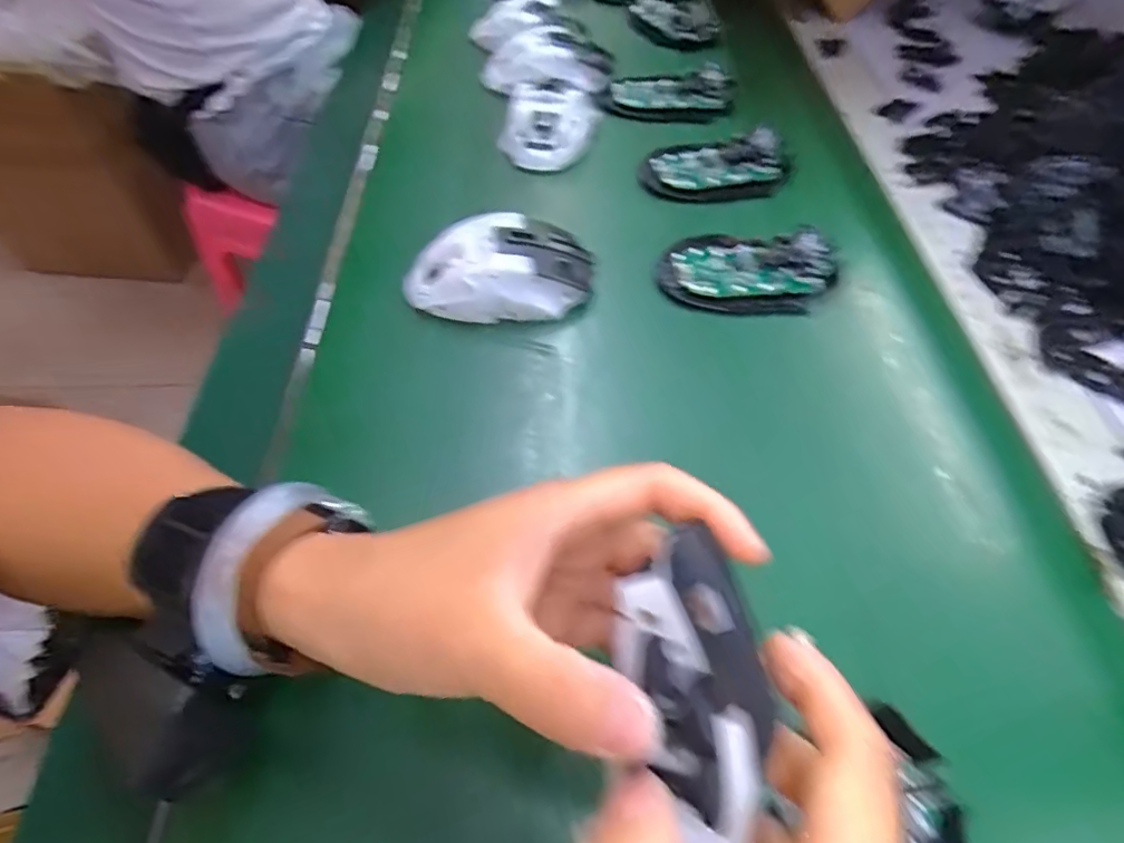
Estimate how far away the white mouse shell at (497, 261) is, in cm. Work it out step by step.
Opposite edges: (405, 274), (594, 274)
Physical size ~ 11.5 cm
Apparent size = 594 - 405 = 189 px
Focal length ~ 620 px
Distance = focal length * physical size / apparent size = 620 * 11.5 / 189 = 37.7 cm
